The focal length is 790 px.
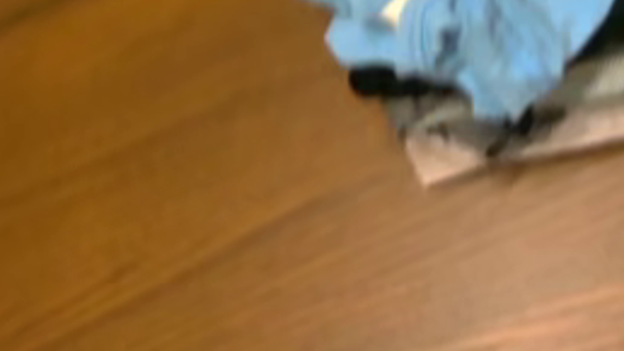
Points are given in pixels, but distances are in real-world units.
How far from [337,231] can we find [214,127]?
13.2 cm

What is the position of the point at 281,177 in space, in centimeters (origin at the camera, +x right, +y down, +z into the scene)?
(-2.1, 0.1, 57.5)

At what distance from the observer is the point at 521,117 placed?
1.481ft

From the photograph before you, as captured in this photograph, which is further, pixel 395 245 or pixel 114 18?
pixel 114 18

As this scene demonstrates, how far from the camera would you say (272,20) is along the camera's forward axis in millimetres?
609

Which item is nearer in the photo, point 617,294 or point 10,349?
point 617,294

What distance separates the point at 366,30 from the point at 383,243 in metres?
0.159

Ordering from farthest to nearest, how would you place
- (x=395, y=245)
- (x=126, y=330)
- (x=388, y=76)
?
(x=126, y=330) → (x=395, y=245) → (x=388, y=76)

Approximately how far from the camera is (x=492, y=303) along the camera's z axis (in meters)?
0.500

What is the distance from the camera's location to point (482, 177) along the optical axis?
520 mm

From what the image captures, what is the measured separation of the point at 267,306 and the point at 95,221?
0.164 metres

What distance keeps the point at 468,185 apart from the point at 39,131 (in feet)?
1.199

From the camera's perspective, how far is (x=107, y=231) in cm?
62.1

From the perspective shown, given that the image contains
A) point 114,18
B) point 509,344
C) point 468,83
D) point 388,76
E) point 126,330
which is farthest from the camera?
point 114,18

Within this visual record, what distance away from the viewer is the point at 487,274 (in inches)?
19.91

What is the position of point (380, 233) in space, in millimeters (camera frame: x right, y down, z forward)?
(48, 38, 539)

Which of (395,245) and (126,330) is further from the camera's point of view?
(126,330)

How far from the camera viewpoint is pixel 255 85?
23.68 inches

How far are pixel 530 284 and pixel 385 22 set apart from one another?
7.62 inches

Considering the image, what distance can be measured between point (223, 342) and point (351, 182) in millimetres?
142

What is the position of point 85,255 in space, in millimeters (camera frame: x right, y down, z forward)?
(-173, 60, 624)

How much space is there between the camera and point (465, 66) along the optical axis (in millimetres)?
403

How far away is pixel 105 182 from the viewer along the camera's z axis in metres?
0.633
